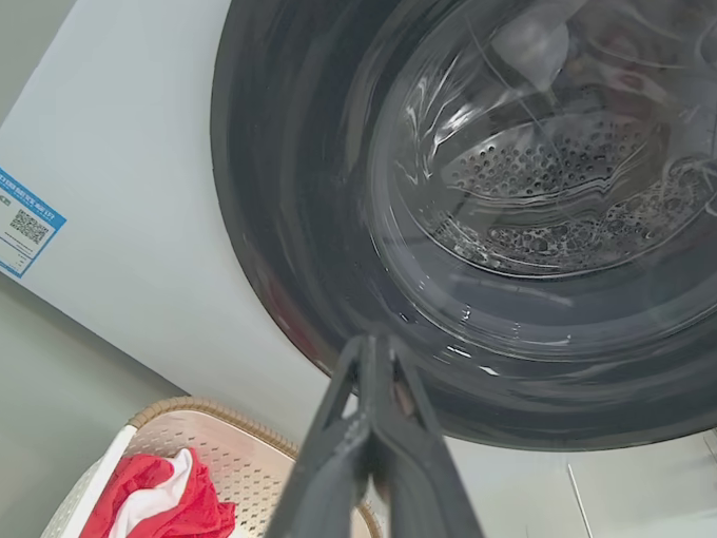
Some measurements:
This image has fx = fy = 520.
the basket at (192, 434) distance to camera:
43.8 cm
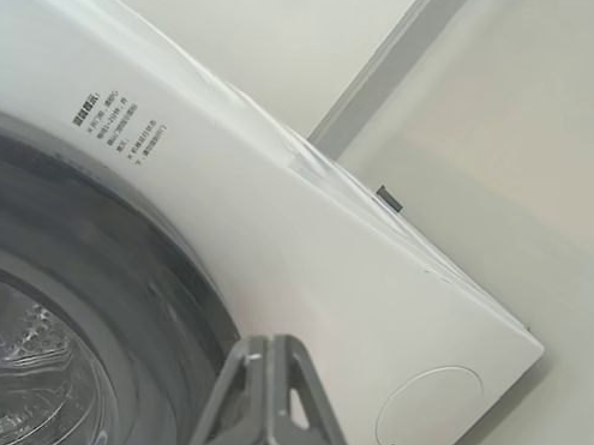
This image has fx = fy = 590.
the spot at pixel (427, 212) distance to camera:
89.1 cm
